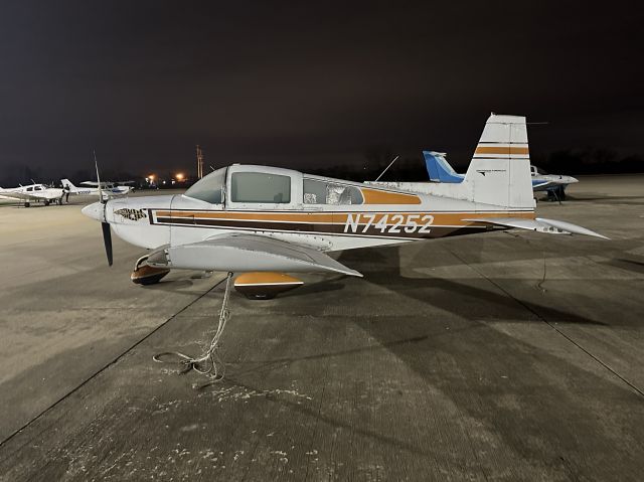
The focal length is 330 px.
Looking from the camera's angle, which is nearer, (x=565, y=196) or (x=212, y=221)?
(x=212, y=221)

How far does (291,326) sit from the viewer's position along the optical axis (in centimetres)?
412

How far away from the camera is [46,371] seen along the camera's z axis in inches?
127

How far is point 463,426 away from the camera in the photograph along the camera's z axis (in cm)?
241

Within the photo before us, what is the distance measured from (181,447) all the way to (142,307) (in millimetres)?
3088

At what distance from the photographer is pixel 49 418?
2.59 m

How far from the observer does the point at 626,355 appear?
3316 mm

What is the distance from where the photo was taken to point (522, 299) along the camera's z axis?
16.2 feet

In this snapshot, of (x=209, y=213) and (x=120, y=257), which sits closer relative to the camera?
(x=209, y=213)

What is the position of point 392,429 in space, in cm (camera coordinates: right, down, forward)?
(51, 136, 240)

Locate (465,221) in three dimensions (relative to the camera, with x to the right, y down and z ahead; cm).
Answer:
(239, -32, 554)

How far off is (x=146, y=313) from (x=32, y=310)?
172cm

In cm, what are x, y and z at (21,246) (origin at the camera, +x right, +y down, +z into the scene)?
(-862, 14, 952)

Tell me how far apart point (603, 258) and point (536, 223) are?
382 centimetres

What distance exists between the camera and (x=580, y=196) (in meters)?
22.0

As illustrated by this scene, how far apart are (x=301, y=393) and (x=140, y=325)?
257 cm

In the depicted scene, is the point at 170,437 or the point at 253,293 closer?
the point at 170,437

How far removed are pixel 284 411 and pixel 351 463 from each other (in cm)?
70

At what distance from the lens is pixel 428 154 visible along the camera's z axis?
60.6 feet

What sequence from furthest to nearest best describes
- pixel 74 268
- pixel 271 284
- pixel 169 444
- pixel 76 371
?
pixel 74 268
pixel 271 284
pixel 76 371
pixel 169 444

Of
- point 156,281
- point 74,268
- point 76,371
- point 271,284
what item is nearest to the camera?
point 76,371

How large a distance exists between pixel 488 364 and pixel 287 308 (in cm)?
259

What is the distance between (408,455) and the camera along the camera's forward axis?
2.17 metres
